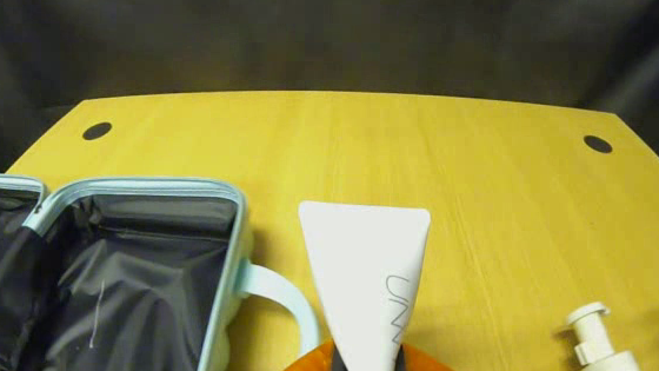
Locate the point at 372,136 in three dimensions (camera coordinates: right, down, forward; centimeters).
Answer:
(5.9, -7.9, 52.3)

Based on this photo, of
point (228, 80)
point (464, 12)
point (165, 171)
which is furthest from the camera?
point (228, 80)

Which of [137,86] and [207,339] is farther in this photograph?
[137,86]

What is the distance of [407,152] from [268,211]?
208 millimetres

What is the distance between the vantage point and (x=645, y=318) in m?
0.247

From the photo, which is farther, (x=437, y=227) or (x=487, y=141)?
(x=487, y=141)

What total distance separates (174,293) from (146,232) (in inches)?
3.29

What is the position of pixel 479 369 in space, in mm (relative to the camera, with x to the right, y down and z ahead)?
(111, 162, 242)

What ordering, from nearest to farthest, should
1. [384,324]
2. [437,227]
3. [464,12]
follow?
[384,324]
[437,227]
[464,12]

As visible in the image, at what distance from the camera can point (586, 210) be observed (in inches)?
15.01

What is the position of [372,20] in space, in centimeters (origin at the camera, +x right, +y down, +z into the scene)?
(6.2, -30.6, 55.9)

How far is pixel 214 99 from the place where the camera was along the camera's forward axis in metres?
0.636

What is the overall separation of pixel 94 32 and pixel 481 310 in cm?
77.3

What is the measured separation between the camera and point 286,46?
59.5 cm

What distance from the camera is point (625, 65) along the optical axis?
0.552m

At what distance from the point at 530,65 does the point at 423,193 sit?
0.409 metres

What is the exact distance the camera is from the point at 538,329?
0.867 ft

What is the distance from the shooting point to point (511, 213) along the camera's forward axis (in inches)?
15.14

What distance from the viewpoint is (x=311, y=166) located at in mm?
468

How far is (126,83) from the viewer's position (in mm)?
634

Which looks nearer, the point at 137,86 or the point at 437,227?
the point at 437,227

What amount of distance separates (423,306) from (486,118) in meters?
0.406

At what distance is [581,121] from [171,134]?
708 mm
